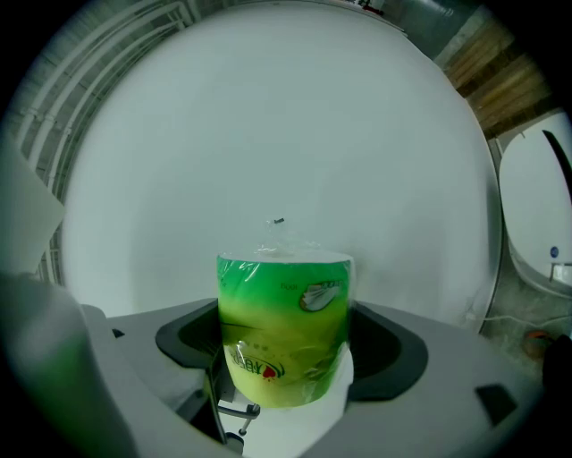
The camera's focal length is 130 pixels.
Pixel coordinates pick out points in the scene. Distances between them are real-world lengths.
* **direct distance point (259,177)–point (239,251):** 0.10 m
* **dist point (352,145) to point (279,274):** 0.22 m
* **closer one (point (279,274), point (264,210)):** Point (279,274)
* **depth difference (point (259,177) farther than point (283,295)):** 0.11 m
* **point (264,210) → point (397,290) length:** 0.25 m
